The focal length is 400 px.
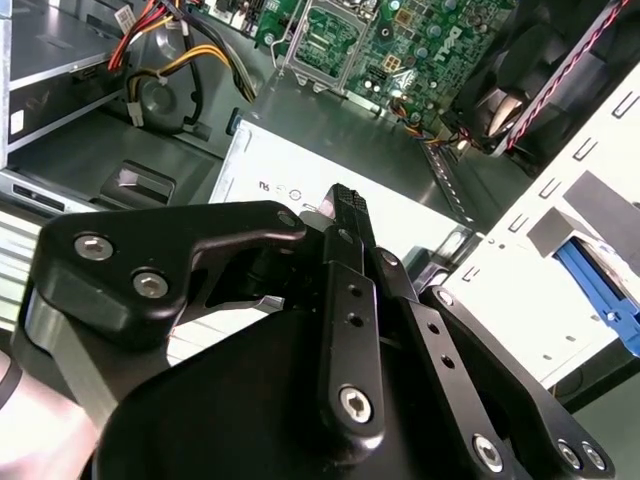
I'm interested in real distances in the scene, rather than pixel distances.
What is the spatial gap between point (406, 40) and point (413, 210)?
0.503ft

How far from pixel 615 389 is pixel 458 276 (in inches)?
81.08

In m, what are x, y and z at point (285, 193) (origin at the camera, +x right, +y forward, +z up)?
(-0.018, 0.213, 0.024)

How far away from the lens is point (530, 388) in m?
0.09

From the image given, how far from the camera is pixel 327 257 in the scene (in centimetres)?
11.0

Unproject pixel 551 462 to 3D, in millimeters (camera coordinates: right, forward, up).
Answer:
(45, 76, -44)

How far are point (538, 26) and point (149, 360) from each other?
23.9 centimetres

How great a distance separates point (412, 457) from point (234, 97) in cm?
32.1

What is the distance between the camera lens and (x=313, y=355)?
7.7 centimetres

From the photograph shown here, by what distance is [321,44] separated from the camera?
294 mm

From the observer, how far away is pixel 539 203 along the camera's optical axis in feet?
0.63

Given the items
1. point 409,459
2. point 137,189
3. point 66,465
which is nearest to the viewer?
point 409,459

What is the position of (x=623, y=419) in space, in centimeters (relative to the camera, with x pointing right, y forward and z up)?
(130.0, 166.9, -77.5)

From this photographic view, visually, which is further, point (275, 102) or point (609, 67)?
point (275, 102)

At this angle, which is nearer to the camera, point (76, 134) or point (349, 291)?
point (349, 291)

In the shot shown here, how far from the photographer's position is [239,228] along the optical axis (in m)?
0.10

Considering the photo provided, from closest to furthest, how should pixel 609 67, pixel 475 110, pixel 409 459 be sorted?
pixel 409 459, pixel 609 67, pixel 475 110

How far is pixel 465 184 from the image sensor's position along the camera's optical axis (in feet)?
0.91

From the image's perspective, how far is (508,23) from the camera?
23.8 centimetres

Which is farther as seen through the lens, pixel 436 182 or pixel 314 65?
pixel 314 65

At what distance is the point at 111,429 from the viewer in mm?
53

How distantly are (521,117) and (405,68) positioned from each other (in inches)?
5.66

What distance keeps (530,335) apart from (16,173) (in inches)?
20.85
